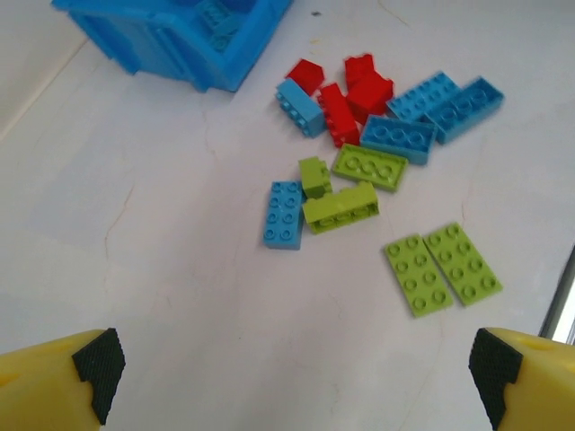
Input: To shift the view from the small blue brick at (298, 105) toward the lime green bar at (473, 282), should the camera pan right or left?
Output: Right.
Input: If the image were rotated 180 degrees, which side would the lime green bar at (473, 282) be on, right or left?
Output: Left.
Input: Reading the picture as a north-up map, is the lime green bar at (473, 282) further north than the small blue brick at (298, 105)?
Output: No.
Input: If y coordinates were measured upward from the bottom edge of the photo, which of the small blue brick at (298, 105) or the lime green bar at (473, 282) would have the smaller y?
Output: The lime green bar.
